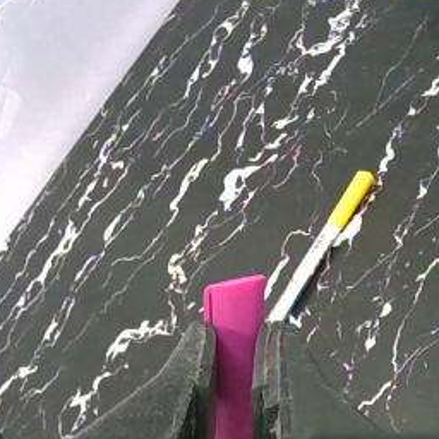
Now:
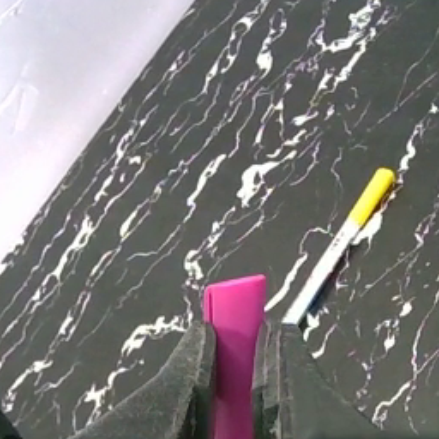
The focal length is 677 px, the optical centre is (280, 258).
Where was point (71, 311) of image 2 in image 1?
[55, 316]
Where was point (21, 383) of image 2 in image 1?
[6, 389]
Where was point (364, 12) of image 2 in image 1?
[343, 16]
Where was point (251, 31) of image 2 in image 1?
[232, 36]
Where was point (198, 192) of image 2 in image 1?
[180, 197]
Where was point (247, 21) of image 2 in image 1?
[228, 26]
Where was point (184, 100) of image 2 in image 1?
[166, 104]
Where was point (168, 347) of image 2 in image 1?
[157, 349]
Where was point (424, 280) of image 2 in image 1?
[403, 280]
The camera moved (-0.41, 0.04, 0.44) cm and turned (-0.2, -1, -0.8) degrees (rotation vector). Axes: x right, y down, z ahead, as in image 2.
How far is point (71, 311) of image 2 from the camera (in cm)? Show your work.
Match in image 1: (55, 316)
Lens distortion: small
With the camera's turn undone = (55, 316) rotated by (0.2, 1, 0.8) degrees = (67, 310)
Disparity in x = 67 − 71 = -4 px, too small to triangulate
Depth by eye ≈ 56.4 cm
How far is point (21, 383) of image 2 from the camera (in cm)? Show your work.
Match in image 1: (6, 389)
Lens distortion: small
With the camera's turn undone = (6, 389) rotated by (0.2, 1, 0.8) degrees = (18, 382)
Disparity in x = 18 − 21 = -3 px, too small to triangulate
Depth by eye ≈ 55.1 cm
